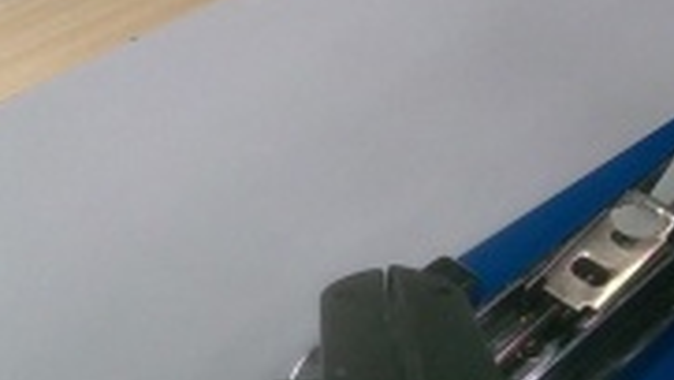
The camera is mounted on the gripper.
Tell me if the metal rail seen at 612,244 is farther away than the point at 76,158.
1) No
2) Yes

1) No

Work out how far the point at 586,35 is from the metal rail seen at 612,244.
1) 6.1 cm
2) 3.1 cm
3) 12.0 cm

3) 12.0 cm

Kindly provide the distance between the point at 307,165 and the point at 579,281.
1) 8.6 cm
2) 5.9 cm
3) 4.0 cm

1) 8.6 cm

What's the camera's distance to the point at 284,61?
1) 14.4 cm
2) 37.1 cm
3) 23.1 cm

3) 23.1 cm

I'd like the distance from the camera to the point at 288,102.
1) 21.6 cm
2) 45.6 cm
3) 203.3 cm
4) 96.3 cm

1) 21.6 cm

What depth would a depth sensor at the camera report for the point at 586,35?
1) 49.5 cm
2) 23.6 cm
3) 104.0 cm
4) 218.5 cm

2) 23.6 cm

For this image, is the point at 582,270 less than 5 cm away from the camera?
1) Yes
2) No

2) No

